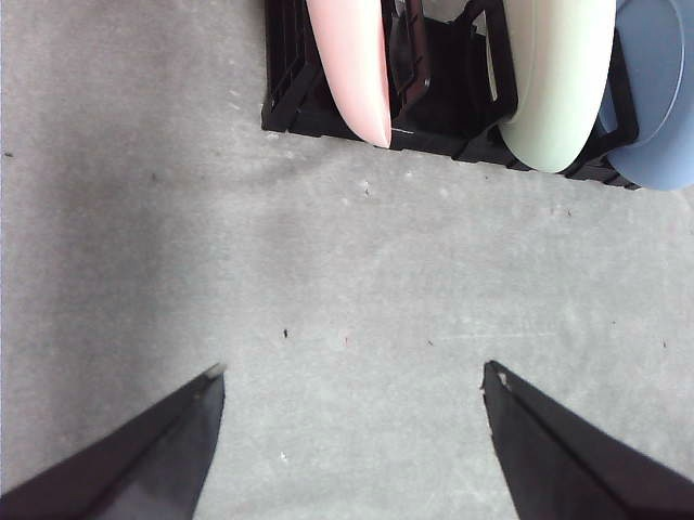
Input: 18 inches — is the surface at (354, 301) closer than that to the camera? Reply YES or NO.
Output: YES
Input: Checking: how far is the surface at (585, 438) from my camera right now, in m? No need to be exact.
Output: 0.08 meters
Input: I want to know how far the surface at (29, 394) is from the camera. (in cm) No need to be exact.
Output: 25 centimeters
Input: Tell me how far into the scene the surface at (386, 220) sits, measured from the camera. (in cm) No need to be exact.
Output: 36 centimeters
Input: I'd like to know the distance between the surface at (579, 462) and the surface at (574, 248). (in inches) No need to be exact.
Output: 16 inches
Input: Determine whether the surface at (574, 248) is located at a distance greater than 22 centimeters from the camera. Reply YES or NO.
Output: YES
